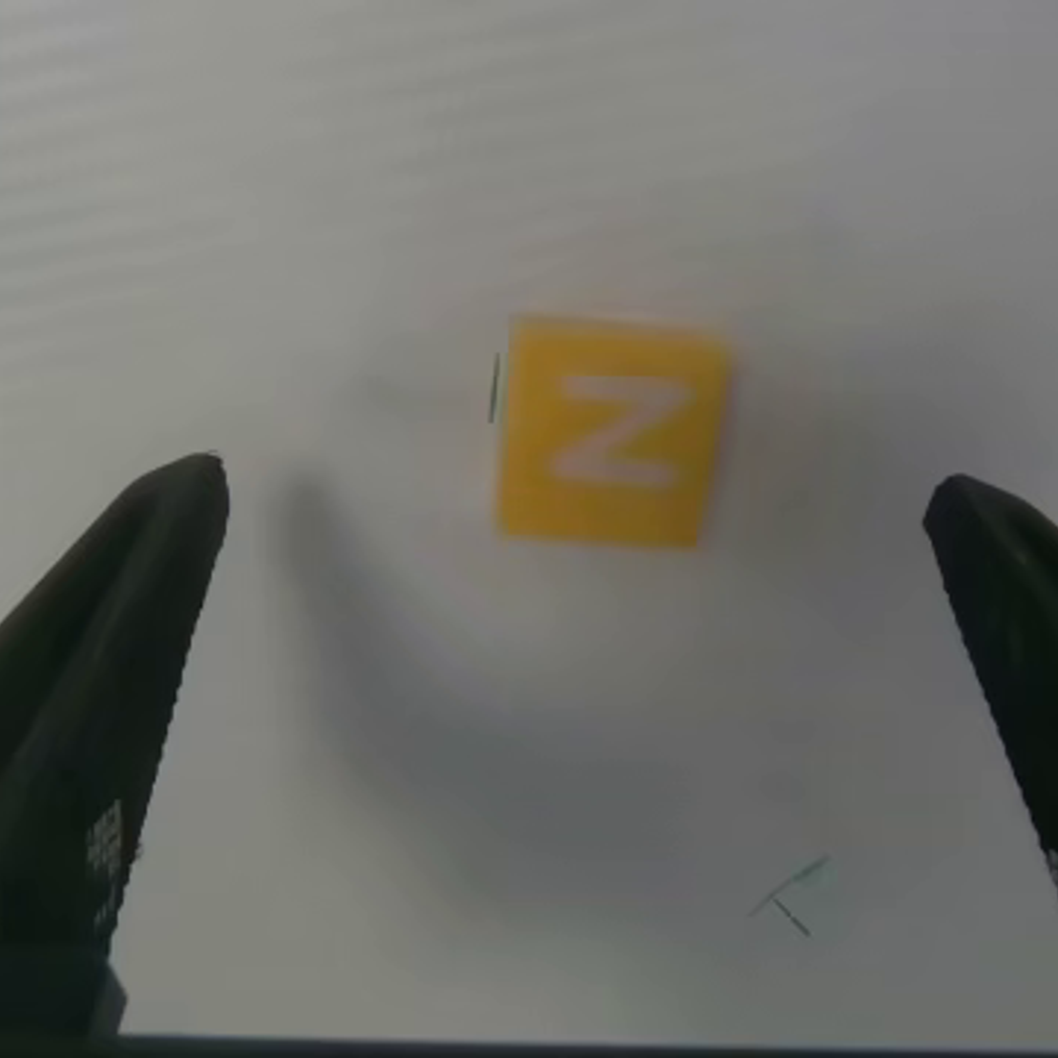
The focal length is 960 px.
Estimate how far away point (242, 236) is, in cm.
13.4
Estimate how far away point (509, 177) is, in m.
0.133
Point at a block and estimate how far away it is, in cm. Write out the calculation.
Location: (615, 386)
Edges: (500, 424), (717, 441)
Size in the image = sqrt((717 - 500)^2 + (441 - 424)^2) = 218 px
Real size: about 3.0 cm
Distance = focal length * real size / size in the image = 960 * 3.0 / 218 = 13.2 cm
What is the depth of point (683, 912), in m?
0.178
